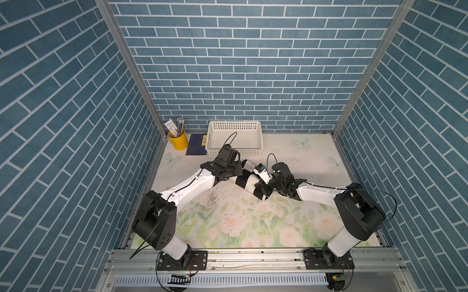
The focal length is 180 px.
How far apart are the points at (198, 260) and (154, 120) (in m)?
0.85
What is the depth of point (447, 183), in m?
0.58
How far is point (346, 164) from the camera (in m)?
1.14
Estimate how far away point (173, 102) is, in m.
1.08
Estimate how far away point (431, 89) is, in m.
0.63
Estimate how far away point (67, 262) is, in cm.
57.3
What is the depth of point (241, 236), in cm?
81.7
